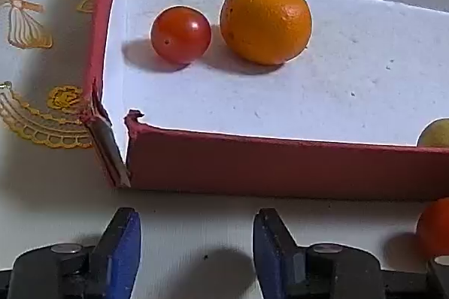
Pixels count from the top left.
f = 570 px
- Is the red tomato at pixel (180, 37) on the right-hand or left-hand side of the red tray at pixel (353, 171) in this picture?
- left
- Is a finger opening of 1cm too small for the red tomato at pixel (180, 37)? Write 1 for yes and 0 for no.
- 1
